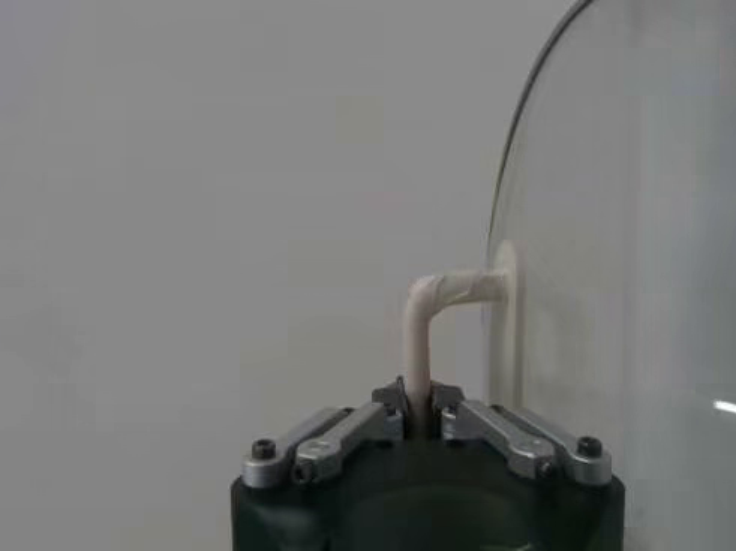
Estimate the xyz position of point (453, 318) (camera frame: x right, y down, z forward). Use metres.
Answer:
(0.085, 0.042, 0.486)

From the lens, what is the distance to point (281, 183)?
518mm

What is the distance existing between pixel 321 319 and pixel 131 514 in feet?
0.887

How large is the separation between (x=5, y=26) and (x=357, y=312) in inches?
18.82

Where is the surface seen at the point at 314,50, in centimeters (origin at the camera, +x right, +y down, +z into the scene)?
(-5.7, -24.0, 53.2)

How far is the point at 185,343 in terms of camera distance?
0.505 m

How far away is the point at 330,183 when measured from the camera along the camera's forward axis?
0.517m

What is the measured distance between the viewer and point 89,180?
0.519 m

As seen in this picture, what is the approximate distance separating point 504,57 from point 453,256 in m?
0.220

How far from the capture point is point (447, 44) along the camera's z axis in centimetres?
52.6

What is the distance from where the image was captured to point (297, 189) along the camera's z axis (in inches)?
20.35

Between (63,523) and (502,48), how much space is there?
66.0cm

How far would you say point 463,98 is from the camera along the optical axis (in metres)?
0.520

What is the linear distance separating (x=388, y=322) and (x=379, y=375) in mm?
54

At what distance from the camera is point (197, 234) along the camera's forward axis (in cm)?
51.4

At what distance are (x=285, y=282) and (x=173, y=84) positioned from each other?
0.242m

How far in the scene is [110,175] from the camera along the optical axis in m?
0.519

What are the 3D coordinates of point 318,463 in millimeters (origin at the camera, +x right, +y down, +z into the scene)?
(-15, 58, 152)
